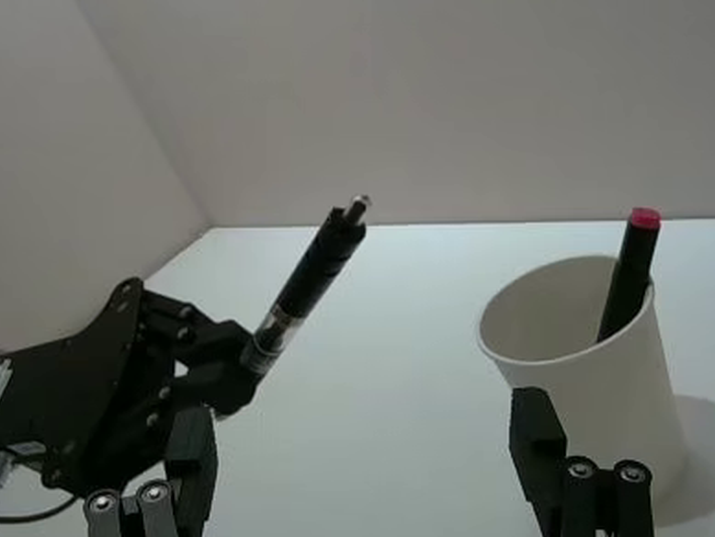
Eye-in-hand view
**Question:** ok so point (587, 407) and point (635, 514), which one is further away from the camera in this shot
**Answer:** Point (587, 407)

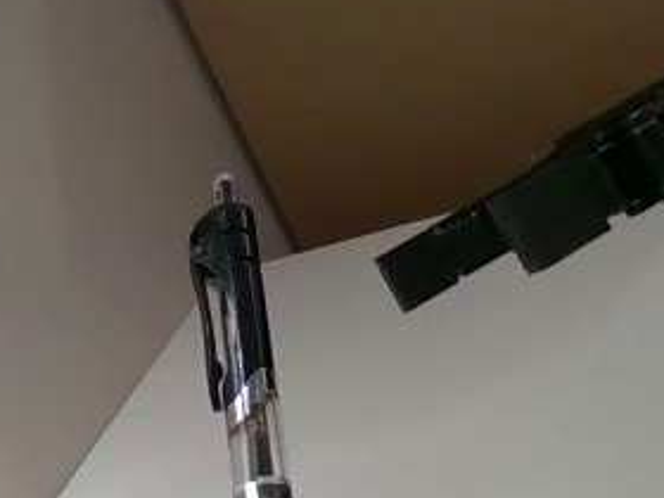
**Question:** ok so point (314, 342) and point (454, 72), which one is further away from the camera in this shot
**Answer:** Point (454, 72)

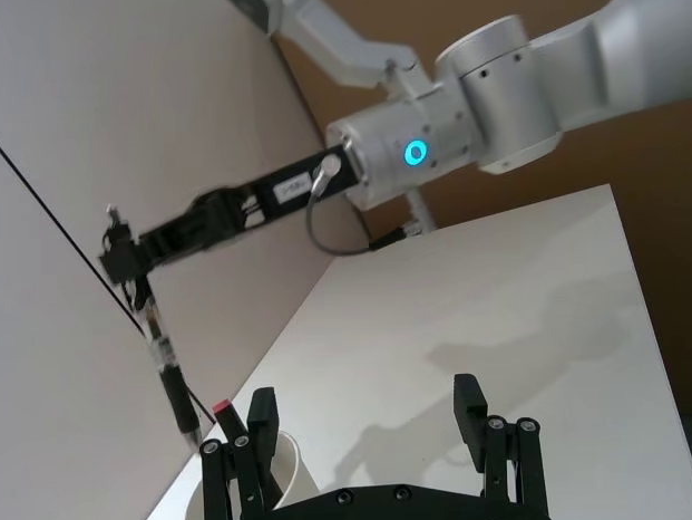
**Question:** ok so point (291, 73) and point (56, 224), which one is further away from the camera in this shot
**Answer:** Point (291, 73)

